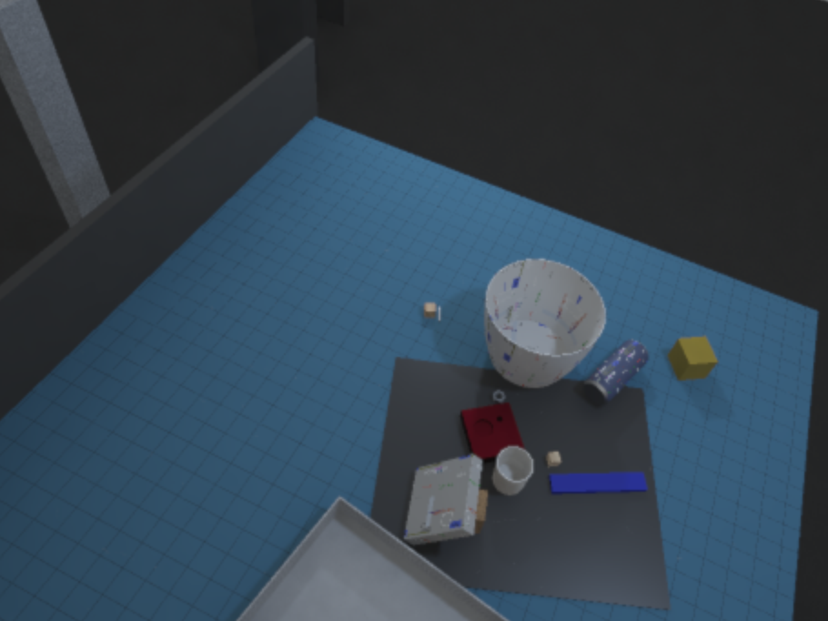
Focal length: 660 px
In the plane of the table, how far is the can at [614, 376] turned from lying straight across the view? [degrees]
about 44°
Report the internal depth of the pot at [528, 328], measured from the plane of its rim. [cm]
about 14.1 cm
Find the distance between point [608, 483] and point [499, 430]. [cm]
about 19.1 cm
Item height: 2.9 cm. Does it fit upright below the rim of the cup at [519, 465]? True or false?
true
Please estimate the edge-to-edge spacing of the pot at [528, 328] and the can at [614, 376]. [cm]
about 3.0 cm
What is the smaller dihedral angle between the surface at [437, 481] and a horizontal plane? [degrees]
about 46°
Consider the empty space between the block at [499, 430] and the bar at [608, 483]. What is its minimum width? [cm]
about 5.1 cm
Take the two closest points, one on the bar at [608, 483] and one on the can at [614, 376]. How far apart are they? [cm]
about 11.8 cm
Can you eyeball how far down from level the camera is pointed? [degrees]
about 53°
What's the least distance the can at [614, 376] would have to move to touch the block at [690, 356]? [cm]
about 5.9 cm
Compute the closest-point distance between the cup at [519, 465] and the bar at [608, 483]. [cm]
about 4.0 cm
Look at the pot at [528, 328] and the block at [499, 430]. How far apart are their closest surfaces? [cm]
about 4.3 cm
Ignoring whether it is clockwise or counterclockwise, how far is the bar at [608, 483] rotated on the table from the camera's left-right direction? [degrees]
about 2°
